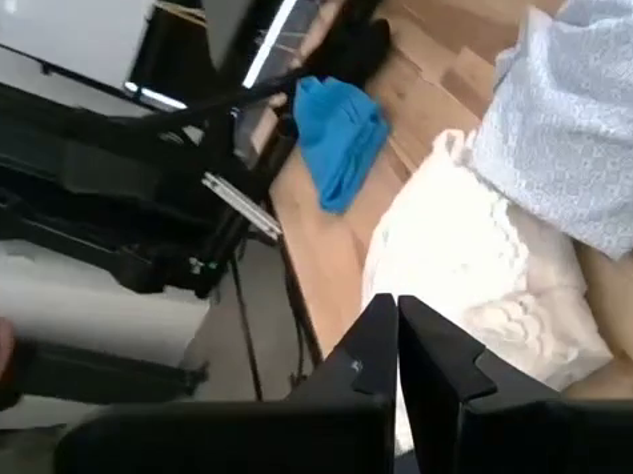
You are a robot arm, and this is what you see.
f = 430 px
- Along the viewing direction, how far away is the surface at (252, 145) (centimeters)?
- About 83.0cm.
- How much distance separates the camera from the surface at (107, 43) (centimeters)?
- About 356.7cm.
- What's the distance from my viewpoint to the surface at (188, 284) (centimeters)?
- The depth is 94.1cm.
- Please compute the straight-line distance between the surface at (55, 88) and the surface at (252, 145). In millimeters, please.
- They're about 3783mm apart.
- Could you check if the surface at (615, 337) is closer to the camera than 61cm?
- yes
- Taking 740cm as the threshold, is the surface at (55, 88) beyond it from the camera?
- no
